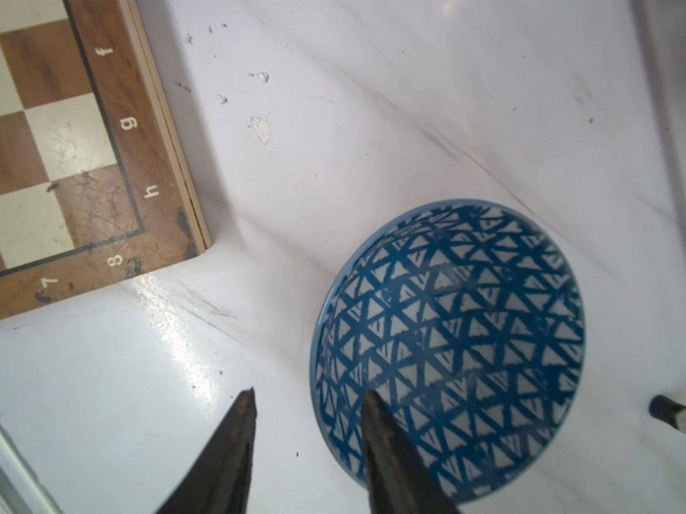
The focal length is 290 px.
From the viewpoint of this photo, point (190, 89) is 130 mm away.
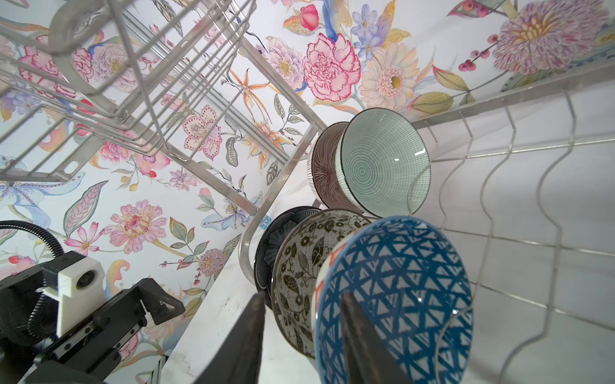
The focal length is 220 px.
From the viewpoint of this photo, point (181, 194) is 727 mm away.
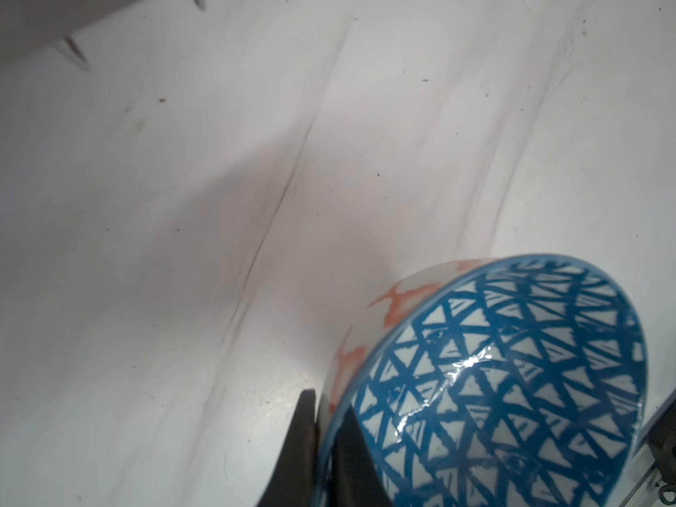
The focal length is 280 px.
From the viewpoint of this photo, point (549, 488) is 116 mm away.
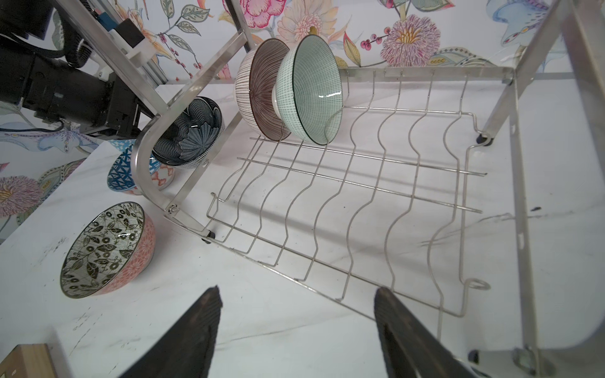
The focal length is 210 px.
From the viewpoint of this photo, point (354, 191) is 279 mm away.
